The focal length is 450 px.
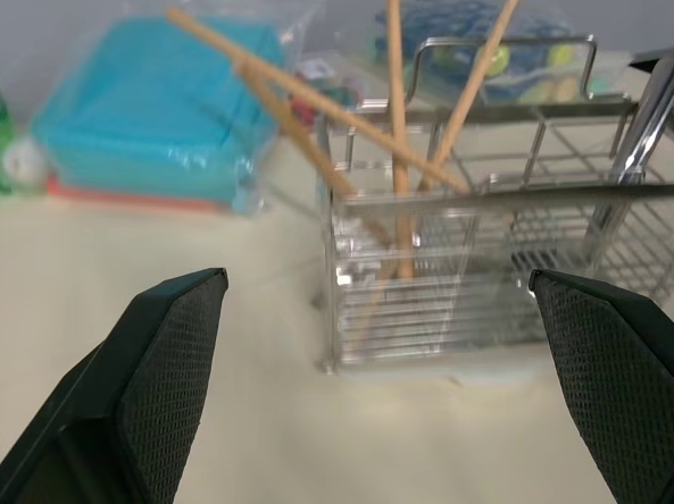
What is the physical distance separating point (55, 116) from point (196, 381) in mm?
390

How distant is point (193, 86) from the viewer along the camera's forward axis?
1.309 feet

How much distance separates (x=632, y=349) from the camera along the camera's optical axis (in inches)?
2.65

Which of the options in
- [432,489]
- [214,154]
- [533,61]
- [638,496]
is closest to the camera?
[638,496]

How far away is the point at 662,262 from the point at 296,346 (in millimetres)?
221

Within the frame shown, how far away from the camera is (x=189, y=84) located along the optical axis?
40.2cm

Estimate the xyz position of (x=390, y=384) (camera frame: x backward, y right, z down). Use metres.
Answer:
(-0.275, 0.033, 0.081)

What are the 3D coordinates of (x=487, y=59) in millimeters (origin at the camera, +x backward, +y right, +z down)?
(-208, 70, -90)

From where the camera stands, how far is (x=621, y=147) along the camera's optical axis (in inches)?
10.09

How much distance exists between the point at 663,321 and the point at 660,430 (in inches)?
0.68

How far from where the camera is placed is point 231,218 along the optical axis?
402mm

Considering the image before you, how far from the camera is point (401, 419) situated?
10.14 inches

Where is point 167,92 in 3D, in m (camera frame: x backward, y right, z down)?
(-0.394, -0.149, -0.141)

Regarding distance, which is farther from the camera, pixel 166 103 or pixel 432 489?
pixel 166 103

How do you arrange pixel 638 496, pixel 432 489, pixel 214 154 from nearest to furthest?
pixel 638 496, pixel 432 489, pixel 214 154

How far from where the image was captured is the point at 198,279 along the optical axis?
0.288 feet

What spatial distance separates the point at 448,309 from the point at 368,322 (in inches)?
1.92

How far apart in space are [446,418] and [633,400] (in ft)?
0.68

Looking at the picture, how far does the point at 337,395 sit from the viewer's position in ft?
0.88

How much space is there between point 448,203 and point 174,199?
0.917ft

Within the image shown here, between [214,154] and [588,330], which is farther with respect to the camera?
[214,154]

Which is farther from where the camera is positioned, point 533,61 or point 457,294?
point 533,61

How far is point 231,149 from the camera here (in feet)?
1.19
